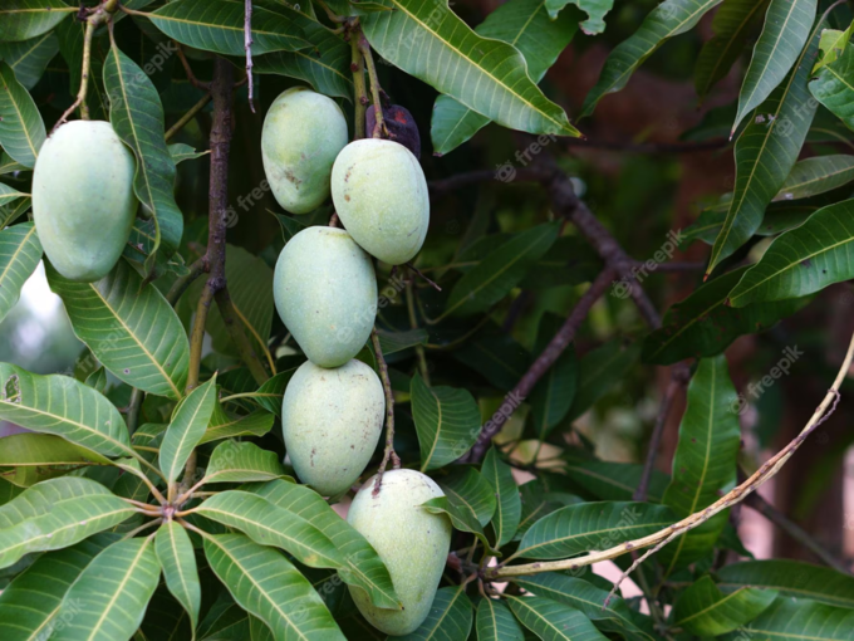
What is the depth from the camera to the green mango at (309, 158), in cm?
165.3
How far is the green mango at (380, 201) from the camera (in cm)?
161.4
